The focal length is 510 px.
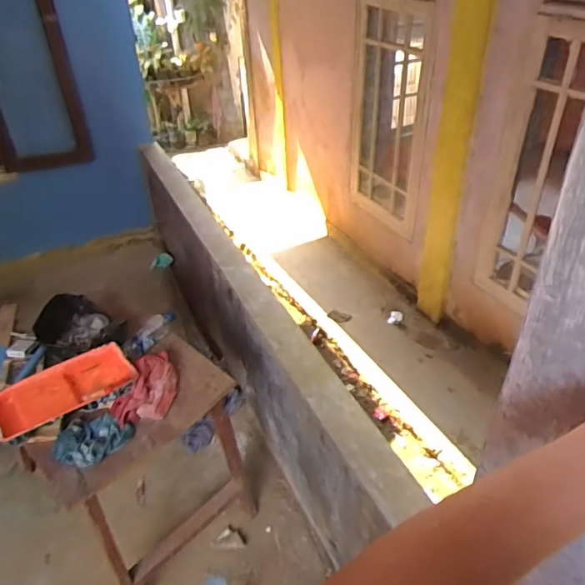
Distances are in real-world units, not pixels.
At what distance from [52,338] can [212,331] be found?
0.93 metres

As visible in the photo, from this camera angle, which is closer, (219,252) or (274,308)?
(274,308)

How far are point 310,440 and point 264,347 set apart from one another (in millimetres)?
314

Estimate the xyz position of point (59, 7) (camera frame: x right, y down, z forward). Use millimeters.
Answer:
(-1028, -1256, 2246)

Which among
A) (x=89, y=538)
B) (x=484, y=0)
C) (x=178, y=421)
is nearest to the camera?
(x=178, y=421)

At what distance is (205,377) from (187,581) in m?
0.62

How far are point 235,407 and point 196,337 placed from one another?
0.56 m

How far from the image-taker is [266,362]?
154.3 centimetres

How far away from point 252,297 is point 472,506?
1.34 m

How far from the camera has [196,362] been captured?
4.518ft

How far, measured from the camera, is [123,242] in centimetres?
268.7

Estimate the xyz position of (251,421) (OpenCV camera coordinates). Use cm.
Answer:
(-15.2, 47.4, 187.3)

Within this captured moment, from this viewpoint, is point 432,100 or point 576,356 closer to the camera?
point 576,356

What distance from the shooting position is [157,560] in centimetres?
137.3

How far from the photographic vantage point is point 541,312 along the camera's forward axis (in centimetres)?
40.8

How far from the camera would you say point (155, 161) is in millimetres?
2485

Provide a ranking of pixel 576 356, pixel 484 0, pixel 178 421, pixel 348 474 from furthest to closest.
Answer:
pixel 484 0 → pixel 178 421 → pixel 348 474 → pixel 576 356

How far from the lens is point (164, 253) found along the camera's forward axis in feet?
8.89

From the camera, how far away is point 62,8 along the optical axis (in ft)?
7.41

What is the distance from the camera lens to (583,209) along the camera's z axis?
348 mm

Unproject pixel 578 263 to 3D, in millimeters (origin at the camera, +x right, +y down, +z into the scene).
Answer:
(206, -21, 365)

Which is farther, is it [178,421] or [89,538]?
[89,538]

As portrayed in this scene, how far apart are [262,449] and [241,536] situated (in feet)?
1.20
